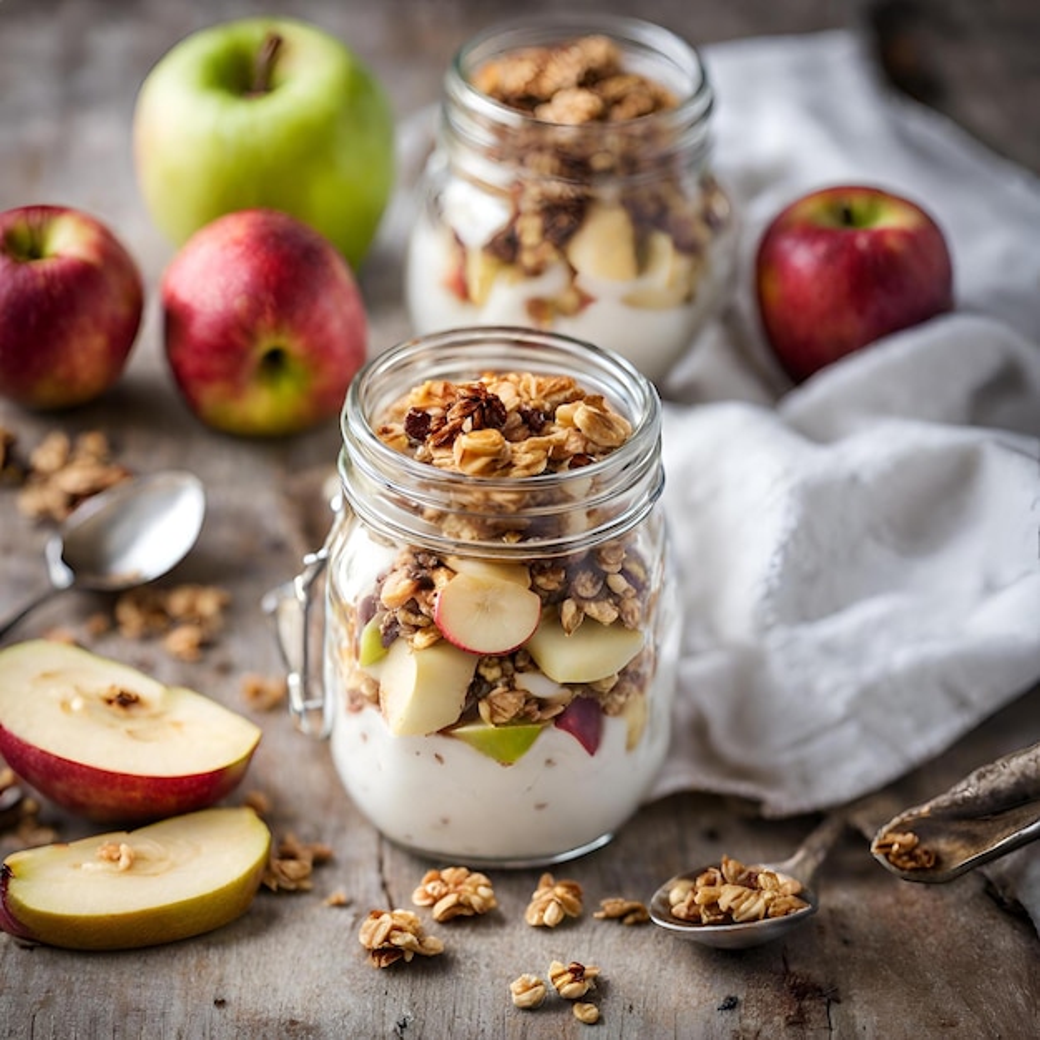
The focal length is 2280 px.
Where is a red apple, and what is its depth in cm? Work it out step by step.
Pixel: (261, 324)
Endpoints: (240, 211), (284, 434)
Span in pixels = sqrt((284 - 240)**2 + (434 - 211)**2) = 227 px
Real span ~ 6.8 cm
Distance = focal length * real span / span in pixels = 2280 * 6.8 / 227 = 68.3 cm
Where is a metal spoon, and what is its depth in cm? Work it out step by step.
Pixel: (768, 924)
Endpoints: (678, 936), (844, 824)
Span in pixels = sqrt((844 - 678)**2 + (936 - 824)**2) = 200 px
Real span ~ 4.7 cm
Distance = focal length * real span / span in pixels = 2280 * 4.7 / 200 = 53.6 cm
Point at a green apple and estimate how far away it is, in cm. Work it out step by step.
Pixel: (266, 133)
Endpoints: (137, 107), (392, 156)
Span in pixels = sqrt((392 - 137)**2 + (156 - 107)**2) = 260 px
Real span ~ 8.4 cm
Distance = focal length * real span / span in pixels = 2280 * 8.4 / 260 = 73.7 cm
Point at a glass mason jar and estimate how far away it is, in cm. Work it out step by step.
Pixel: (495, 597)
Endpoints: (495, 861), (500, 328)
Span in pixels = sqrt((500 - 495)**2 + (861 - 328)**2) = 533 px
Real span ~ 12.5 cm
Distance = focal length * real span / span in pixels = 2280 * 12.5 / 533 = 53.5 cm
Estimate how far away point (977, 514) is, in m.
0.628
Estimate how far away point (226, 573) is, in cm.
65.3
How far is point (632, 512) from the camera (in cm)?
53.6
